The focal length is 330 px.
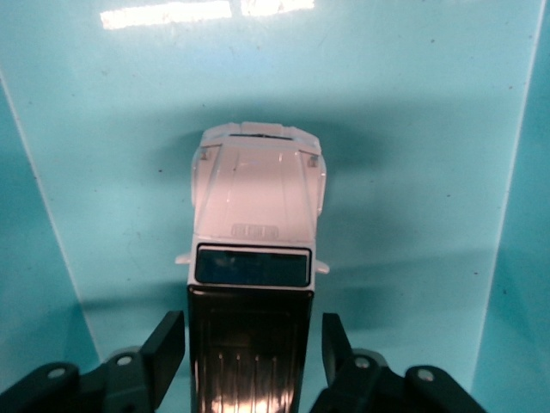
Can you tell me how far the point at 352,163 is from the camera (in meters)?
0.15

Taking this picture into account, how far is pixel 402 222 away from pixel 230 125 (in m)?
0.09

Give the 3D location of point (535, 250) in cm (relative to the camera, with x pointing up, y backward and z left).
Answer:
(-1.9, -14.5, -11.4)

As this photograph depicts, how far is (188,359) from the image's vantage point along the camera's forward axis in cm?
18.7

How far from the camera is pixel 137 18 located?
0.415ft

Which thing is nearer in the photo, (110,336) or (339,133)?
(339,133)

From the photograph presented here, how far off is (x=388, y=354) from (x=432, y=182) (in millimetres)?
104

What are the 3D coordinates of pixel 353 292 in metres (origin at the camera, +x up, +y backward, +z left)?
(-0.045, -0.176, -0.040)

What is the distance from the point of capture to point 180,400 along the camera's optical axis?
0.653 feet

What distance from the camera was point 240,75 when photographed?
0.14m

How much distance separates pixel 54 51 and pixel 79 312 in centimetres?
12.5

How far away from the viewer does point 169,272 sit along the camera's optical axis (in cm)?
16.8

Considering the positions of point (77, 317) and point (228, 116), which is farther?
point (77, 317)

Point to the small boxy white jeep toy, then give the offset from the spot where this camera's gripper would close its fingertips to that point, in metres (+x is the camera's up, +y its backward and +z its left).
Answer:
(254, 249), offset (0.045, 0.047, -0.003)

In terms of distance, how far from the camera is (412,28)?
0.428ft

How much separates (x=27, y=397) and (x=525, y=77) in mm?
211

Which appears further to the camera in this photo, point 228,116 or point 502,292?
point 502,292

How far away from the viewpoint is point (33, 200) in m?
0.15
